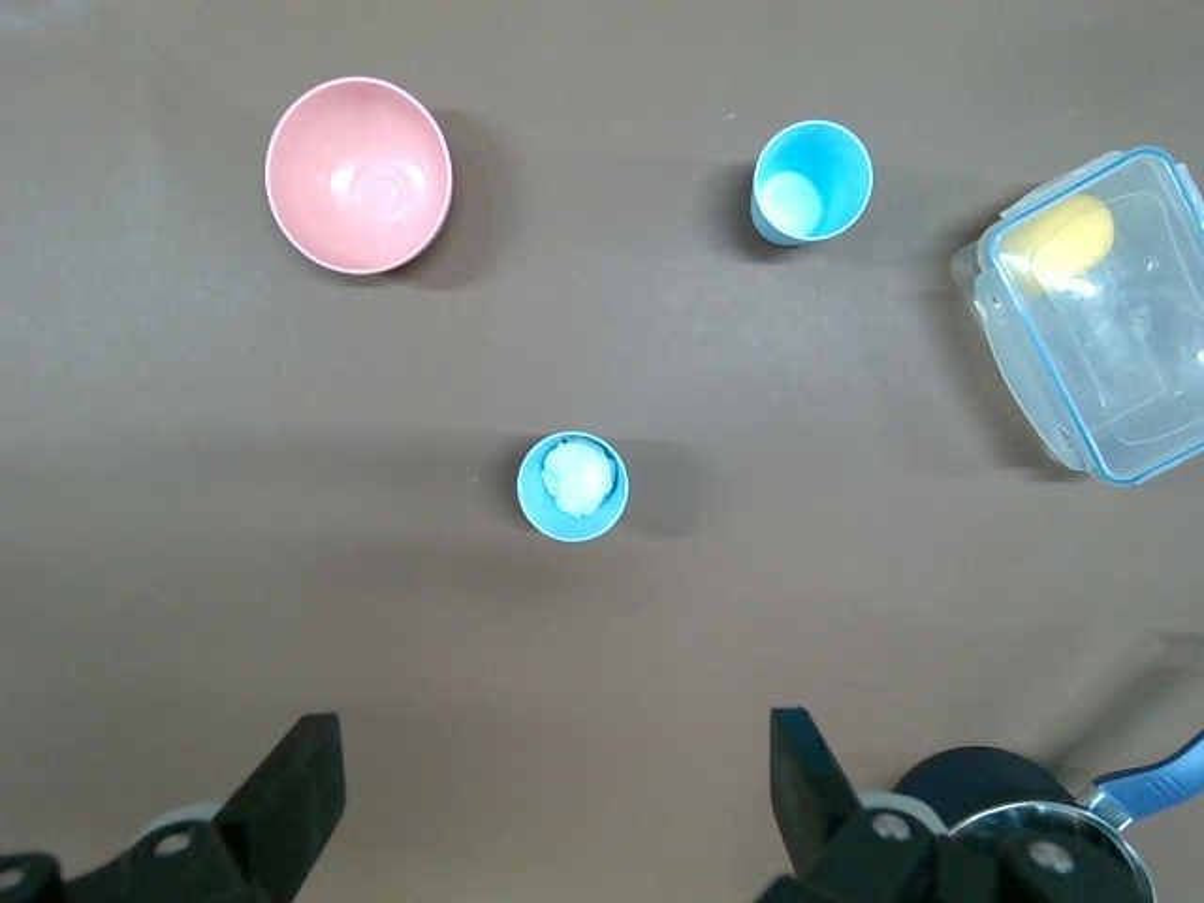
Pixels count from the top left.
Tell me how wide the bowl near (358, 170) is. Answer in cm. Reply in plain English.
Answer:
The width of the bowl near (358, 170) is 13.1 centimetres.
